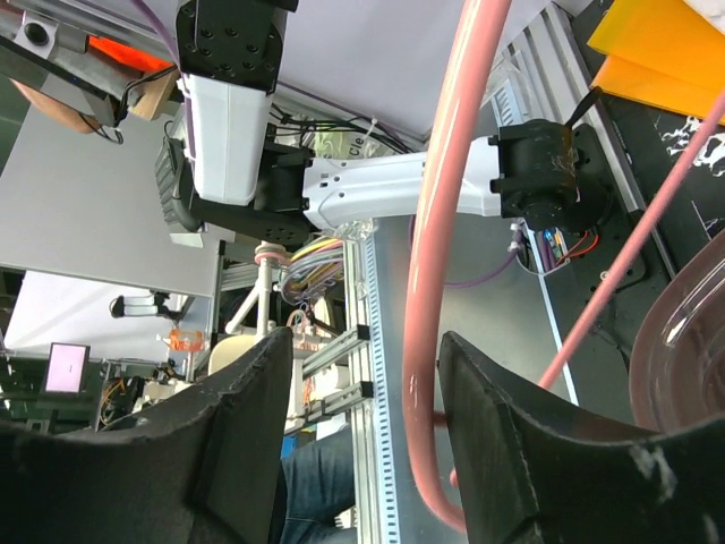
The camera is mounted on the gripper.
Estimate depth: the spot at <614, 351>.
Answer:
approximately 43.2 cm
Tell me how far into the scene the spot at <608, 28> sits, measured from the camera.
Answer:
approximately 47.2 cm
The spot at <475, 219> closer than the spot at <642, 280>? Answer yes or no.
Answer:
no
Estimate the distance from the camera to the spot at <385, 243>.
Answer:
approximately 84.6 cm
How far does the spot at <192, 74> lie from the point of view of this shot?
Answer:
approximately 26.9 cm
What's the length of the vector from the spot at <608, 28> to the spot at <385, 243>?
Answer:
approximately 48.2 cm
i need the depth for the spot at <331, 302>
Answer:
approximately 163.7 cm
